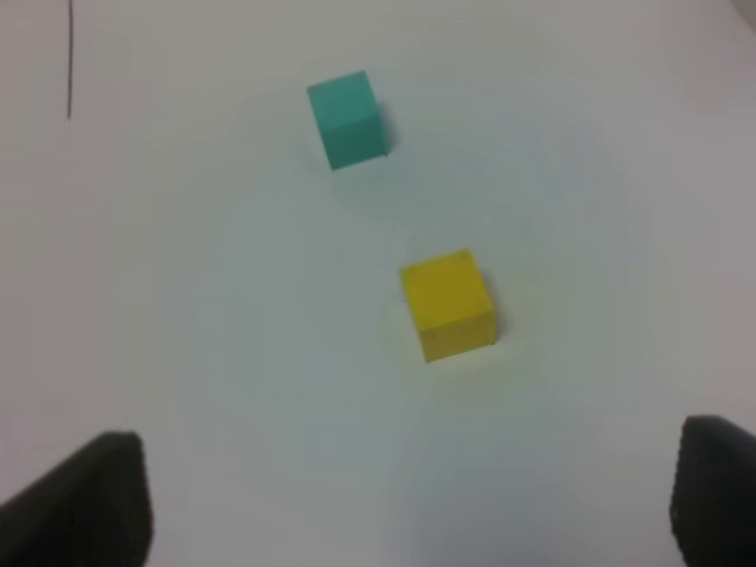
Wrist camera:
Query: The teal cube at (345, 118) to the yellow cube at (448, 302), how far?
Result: Around 15.0 centimetres.
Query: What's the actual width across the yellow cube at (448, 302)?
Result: Around 4.1 centimetres.
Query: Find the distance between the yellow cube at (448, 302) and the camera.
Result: Around 36.0 centimetres.
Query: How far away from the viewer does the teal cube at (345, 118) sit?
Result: Around 44.3 centimetres.
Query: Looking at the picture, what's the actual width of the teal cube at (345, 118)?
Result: Around 4.1 centimetres.
